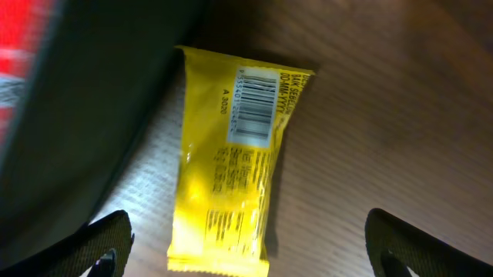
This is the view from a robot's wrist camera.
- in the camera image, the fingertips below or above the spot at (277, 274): above
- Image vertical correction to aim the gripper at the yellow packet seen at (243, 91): up
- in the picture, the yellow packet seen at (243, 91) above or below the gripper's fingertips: above
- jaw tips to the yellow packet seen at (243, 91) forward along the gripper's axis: 1.1 inches
